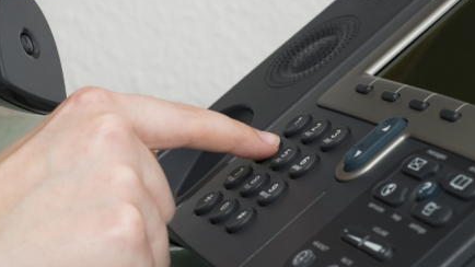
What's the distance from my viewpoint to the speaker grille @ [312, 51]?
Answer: About 53.2cm.
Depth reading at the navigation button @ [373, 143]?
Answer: 41.1cm from the camera.
